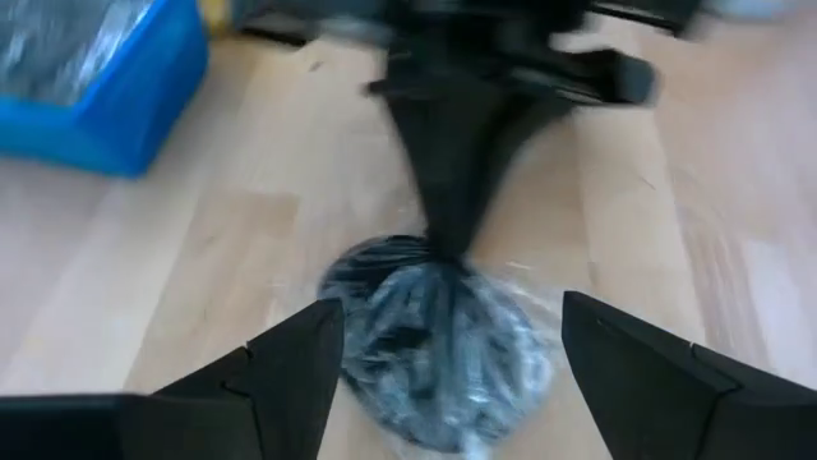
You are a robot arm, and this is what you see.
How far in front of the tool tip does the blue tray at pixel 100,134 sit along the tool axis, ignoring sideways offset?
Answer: 7.4 centimeters
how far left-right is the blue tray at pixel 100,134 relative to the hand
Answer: 13.8 centimeters to the left
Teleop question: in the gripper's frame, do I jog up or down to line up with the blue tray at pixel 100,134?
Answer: up
